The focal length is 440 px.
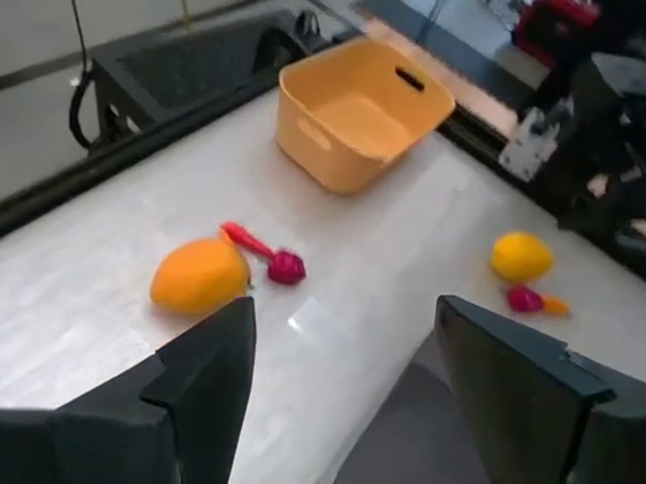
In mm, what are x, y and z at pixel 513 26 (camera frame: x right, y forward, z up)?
(1399, 3273, 1592)

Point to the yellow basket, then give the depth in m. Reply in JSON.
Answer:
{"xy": [361, 114], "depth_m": 0.585}

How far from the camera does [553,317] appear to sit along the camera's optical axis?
0.488 m

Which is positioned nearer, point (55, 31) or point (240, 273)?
point (240, 273)

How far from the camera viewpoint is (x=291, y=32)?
592mm

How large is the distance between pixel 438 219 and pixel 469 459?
0.261m

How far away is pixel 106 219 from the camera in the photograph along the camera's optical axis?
38.2 cm

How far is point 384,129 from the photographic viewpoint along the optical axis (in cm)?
58.4

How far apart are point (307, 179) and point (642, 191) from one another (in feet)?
0.991

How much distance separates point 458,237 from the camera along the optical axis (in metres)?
0.515

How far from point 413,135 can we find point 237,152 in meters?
0.237

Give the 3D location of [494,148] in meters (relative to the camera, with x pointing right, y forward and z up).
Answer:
(0.247, 0.641, 0.135)

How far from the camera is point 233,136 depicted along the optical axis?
0.493 metres

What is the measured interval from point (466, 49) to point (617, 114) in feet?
9.870

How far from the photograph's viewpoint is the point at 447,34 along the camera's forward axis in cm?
301.1

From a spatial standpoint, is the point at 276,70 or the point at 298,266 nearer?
the point at 298,266

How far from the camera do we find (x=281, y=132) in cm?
48.0

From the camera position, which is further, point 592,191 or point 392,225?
point 592,191

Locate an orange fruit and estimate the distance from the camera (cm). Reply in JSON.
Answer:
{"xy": [199, 274], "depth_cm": 32.6}
